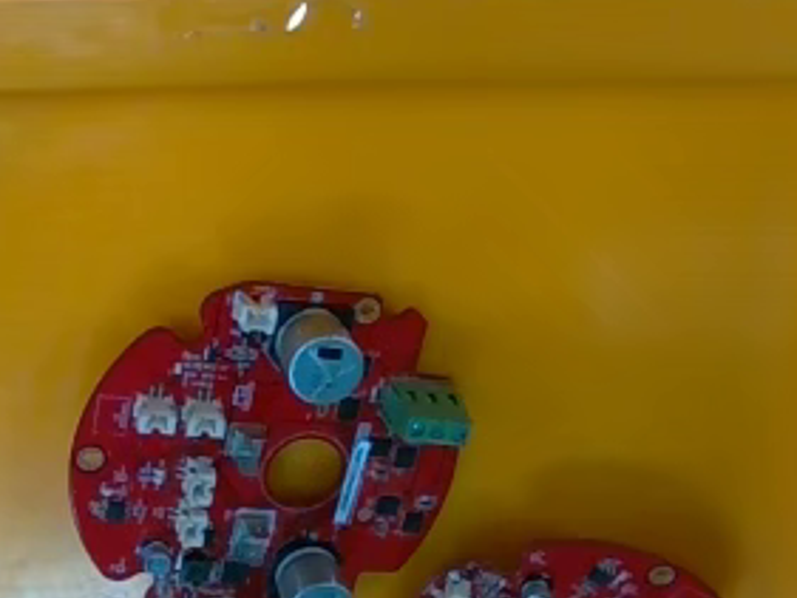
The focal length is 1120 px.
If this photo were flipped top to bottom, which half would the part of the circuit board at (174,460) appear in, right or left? left
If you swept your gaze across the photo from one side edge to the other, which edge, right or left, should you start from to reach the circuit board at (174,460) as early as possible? left
